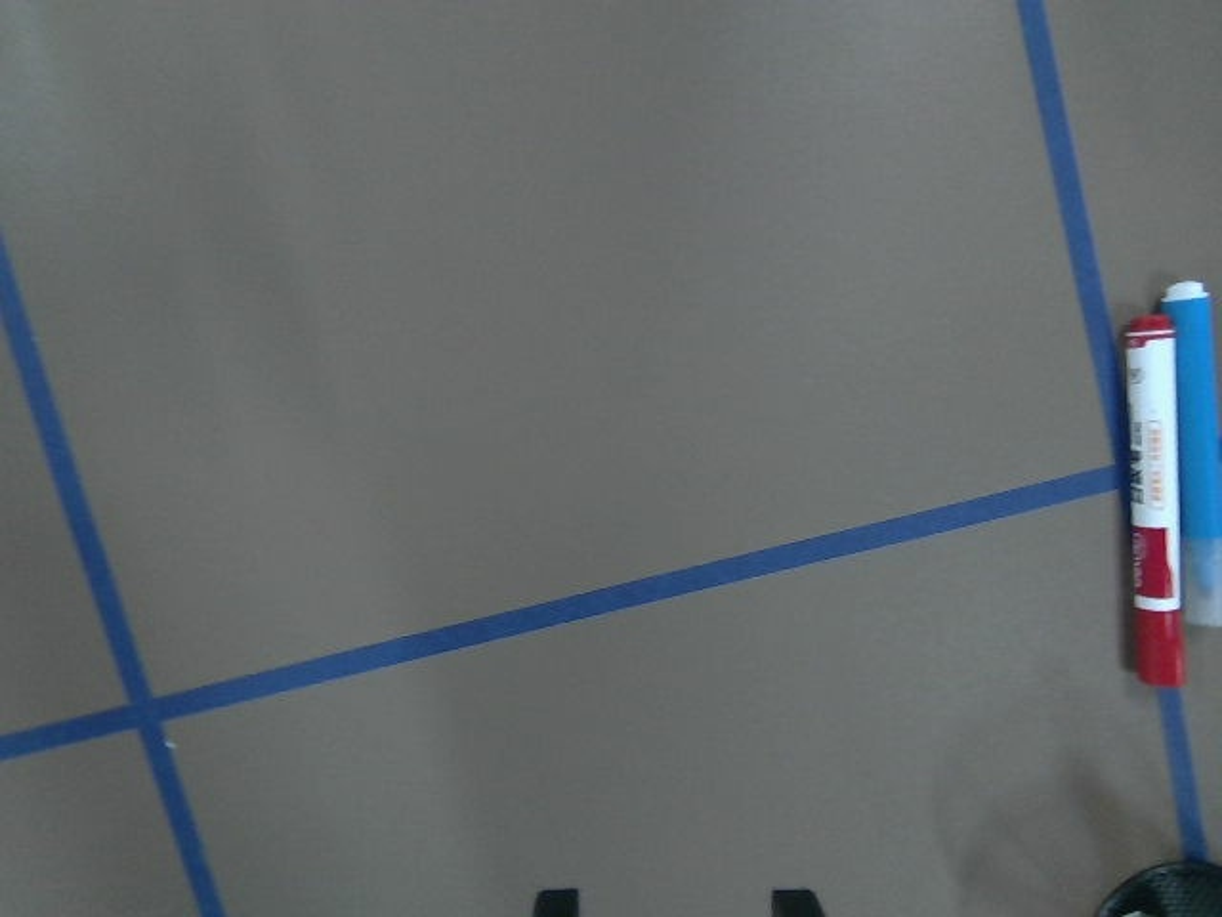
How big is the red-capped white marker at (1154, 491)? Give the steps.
Physical size ≈ 15.3 cm
Endpoints: (1149, 316), (1160, 686)
Apparent size = √((1160 - 1149)² + (686 - 316)²) = 370 px
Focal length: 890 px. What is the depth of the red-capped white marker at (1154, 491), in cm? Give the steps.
Depth = focal length · physical size / apparent size = 890 · 15.3 / 370 = 36.8 cm
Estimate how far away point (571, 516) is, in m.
0.359
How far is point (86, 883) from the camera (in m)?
0.370
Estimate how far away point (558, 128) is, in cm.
34.3
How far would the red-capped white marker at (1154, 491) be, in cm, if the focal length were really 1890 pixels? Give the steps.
Depth = focal length · physical size / apparent size = 1890 · 15.3 / 370 = 78.2 cm
